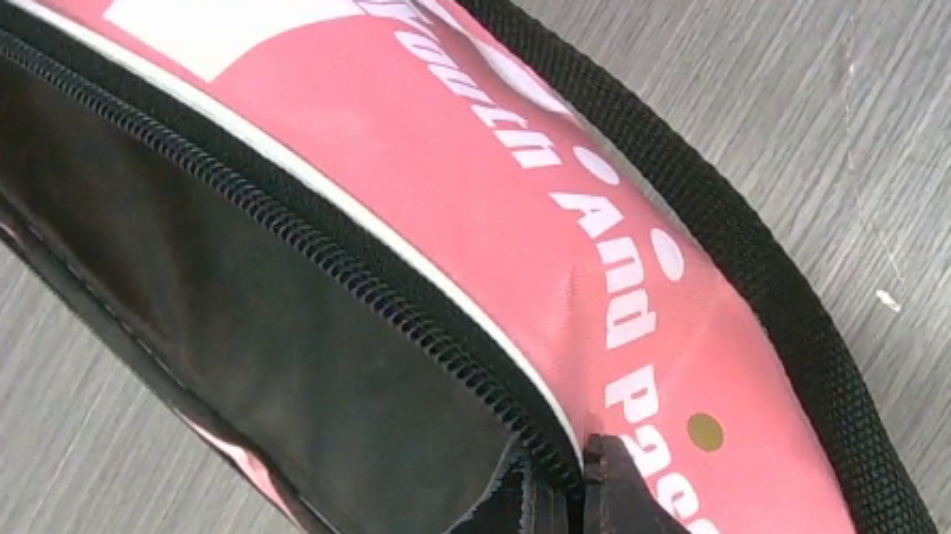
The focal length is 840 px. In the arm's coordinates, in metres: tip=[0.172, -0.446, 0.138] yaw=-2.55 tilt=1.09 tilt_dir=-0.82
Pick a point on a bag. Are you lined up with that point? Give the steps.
Bag: at (298, 161)
Where the gripper would land, going straight down: (573, 455)
Gap right in the image ≈ -0.037 m
Gap up in the image ≈ 0.047 m
Image right, in the arm's axes = (cos(yaw), sin(yaw)) = (cos(-2.55), sin(-2.55)) = (-0.830, -0.558)
Image up, in the arm's axes = (-sin(yaw), cos(yaw)) = (0.558, -0.830)
Move = gap right × image right + gap up × image up = -0.037 × (-0.830, -0.558) + 0.047 × (0.558, -0.830) = (0.057, -0.018) m
Target = tip + move = (0.172, -0.446) + (0.057, -0.018) = (0.229, -0.464) m
Length of the move = √(0.057² + (-0.018)²) = 0.060 m
Lined up (within 0.02 m)? 0.060 ≥ 0.02, so no
